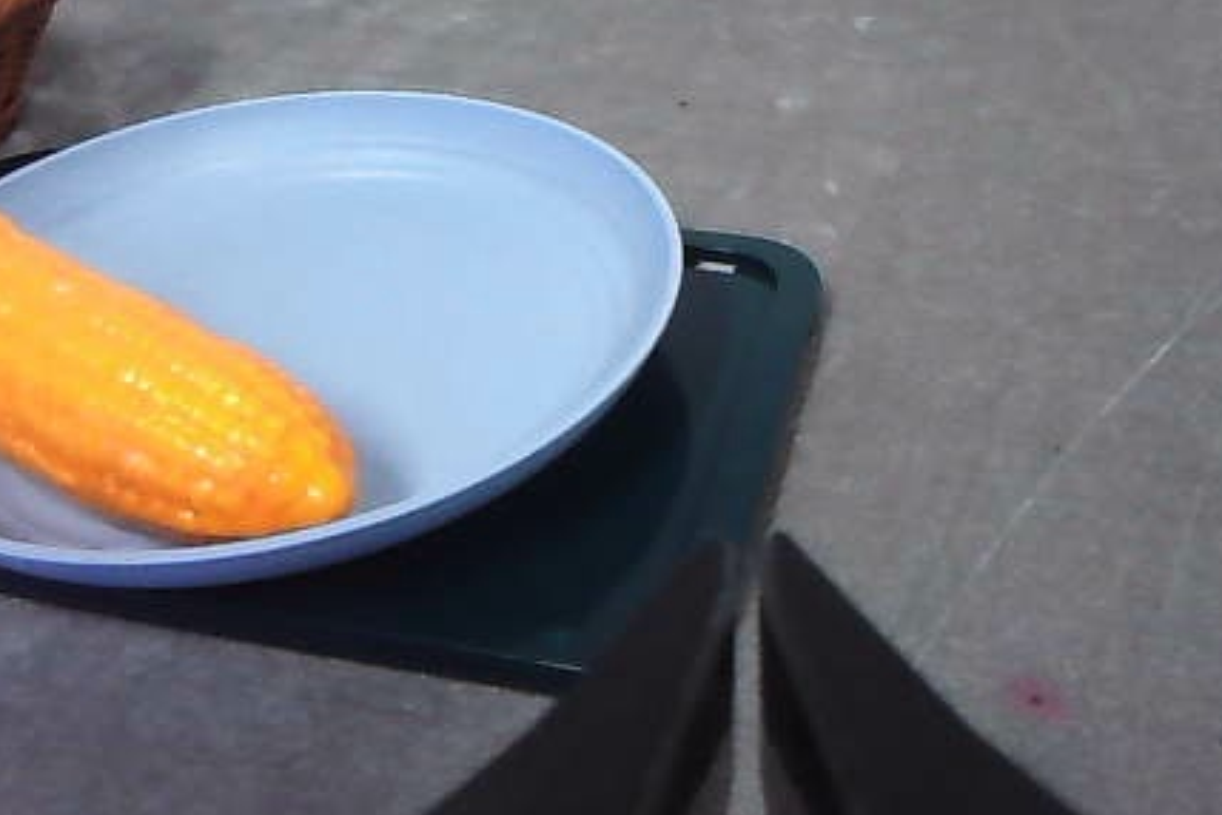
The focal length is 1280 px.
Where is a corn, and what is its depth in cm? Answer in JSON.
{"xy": [55, 366], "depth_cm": 26.4}
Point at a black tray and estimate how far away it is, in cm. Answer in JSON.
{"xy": [505, 597], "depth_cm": 26.9}
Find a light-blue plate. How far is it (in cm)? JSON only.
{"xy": [454, 266], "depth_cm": 36.5}
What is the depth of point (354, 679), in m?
0.258
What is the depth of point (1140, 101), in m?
0.488
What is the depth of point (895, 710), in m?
0.086
